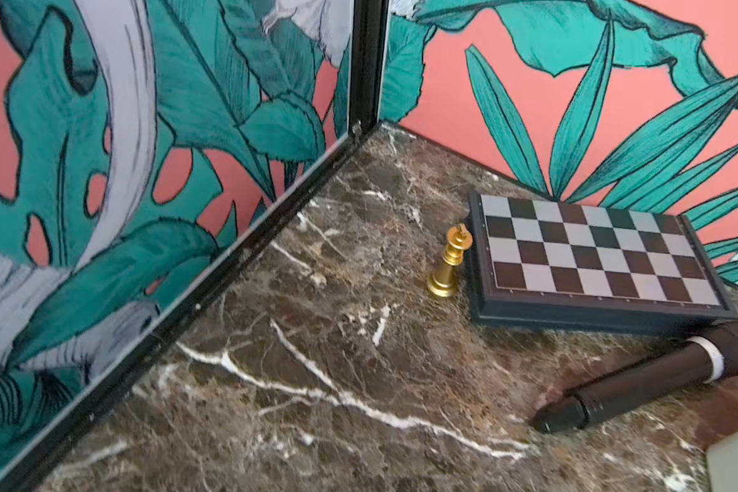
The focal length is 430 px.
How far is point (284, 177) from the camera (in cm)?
49.4
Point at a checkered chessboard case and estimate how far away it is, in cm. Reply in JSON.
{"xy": [566, 264], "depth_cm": 39.9}
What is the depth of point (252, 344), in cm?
34.7
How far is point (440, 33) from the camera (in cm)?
47.7
